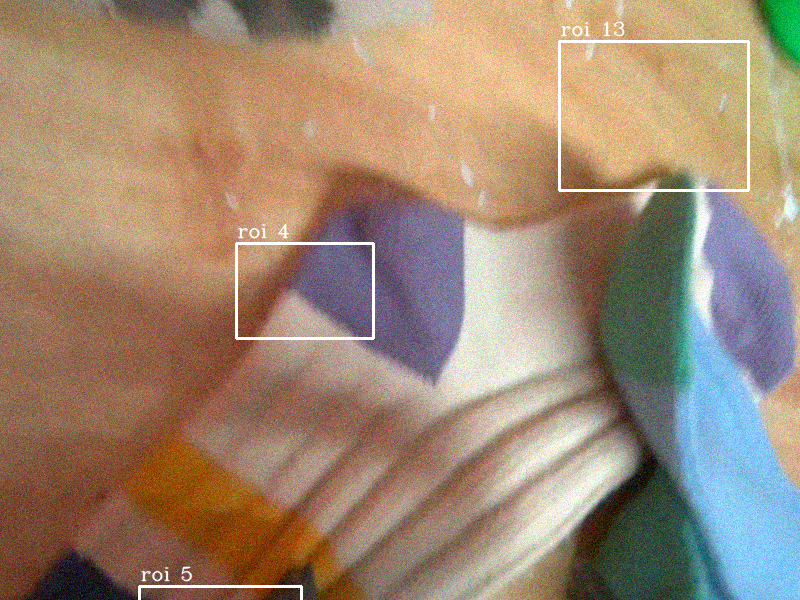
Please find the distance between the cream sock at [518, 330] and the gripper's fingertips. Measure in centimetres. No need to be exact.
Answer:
The fingertips are 6 cm from the cream sock at [518, 330].
